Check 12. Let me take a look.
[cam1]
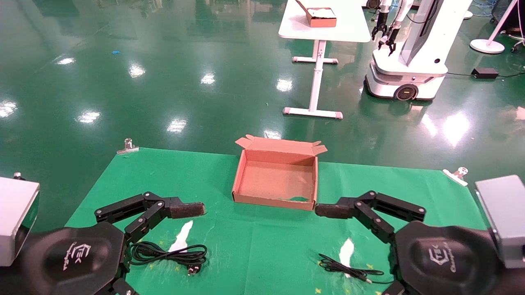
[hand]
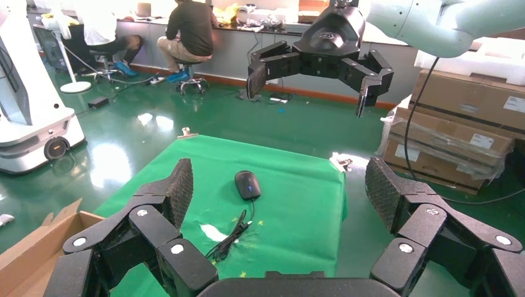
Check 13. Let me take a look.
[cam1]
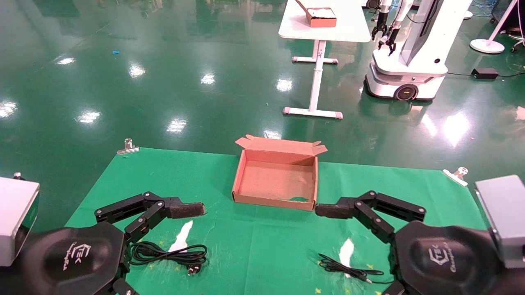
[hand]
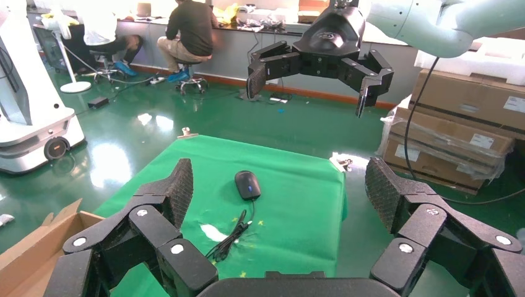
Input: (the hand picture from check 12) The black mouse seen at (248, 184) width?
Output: around 58 mm
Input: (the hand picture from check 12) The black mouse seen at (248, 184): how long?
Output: around 89 mm
